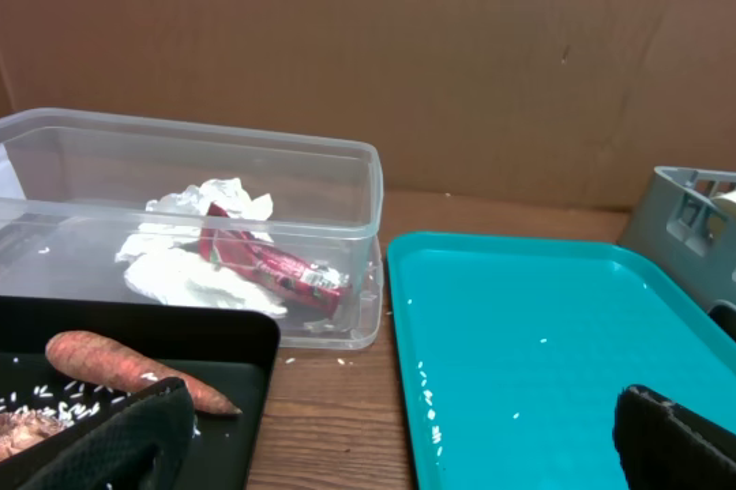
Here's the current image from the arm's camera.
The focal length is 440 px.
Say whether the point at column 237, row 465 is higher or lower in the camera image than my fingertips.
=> Lower
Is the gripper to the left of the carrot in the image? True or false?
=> False
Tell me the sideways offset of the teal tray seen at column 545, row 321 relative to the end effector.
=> Right 5.0 in
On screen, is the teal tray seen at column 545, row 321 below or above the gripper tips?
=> Above
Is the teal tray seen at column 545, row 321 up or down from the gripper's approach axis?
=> Down
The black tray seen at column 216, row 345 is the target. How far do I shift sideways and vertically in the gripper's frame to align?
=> Left 5.1 in, down 4.8 in
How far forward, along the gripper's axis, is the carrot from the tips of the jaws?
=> 5.5 in
